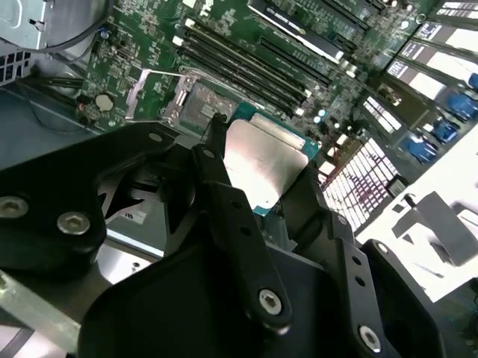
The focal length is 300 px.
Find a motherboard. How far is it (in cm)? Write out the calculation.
Location: (175, 63)
Opposite edges: (87, 70), (383, 70)
Size in pixels = 383 - 87 = 296 px
True size ≈ 32.7 cm
Depth = focal length * true size / size in pixels = 300 * 32.7 / 296 = 33.1 cm
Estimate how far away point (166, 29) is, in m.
0.306
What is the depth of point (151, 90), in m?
0.342
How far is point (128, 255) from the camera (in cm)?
27.0
